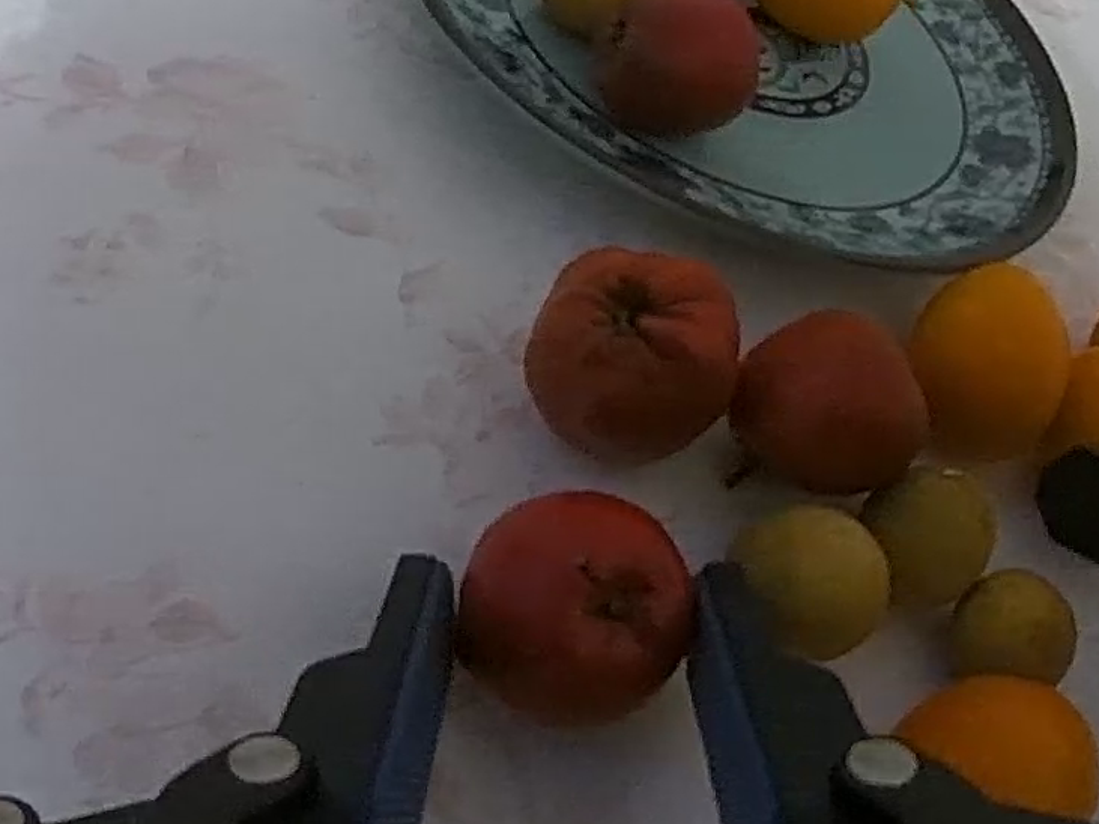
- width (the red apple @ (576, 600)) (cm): 2.8
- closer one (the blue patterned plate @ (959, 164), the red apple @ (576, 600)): red apple
